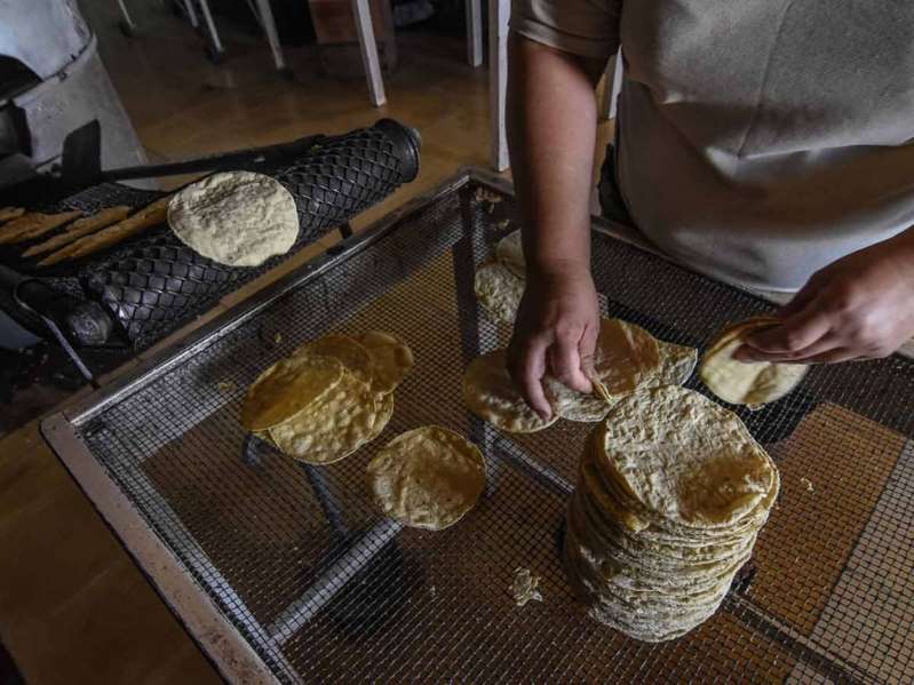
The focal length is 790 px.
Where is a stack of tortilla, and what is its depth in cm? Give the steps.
Position in the image: (665, 511)
Edge pixels: (628, 635), (701, 397)
Span in the image = sqrt((701 - 628)^2 + (635 - 397)^2) = 249 px
Physical span: about 20.5 cm
Distance from the camera = focal length * physical span / span in the image = 790 * 20.5 / 249 = 65.0 cm
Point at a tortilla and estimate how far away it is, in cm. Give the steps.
Position in the image: (236, 217)
Edge pixels: (168, 213), (297, 222)
Span in the image = sqrt((297 - 168)^2 + (222 - 213)^2) = 129 px
Physical span: about 14.4 cm
Distance from the camera = focal length * physical span / span in the image = 790 * 14.4 / 129 = 88.2 cm
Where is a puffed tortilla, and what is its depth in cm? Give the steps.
Position in the image: (427, 477)
Edge pixels: (368, 485), (484, 469)
Span in the image = sqrt((484 - 368)^2 + (485 - 469)^2) = 117 px
Physical span: about 12.0 cm
Distance from the camera = focal length * physical span / span in the image = 790 * 12.0 / 117 = 81.0 cm
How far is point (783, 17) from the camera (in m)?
0.637
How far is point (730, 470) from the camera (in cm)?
65.0
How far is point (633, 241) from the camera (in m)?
0.904
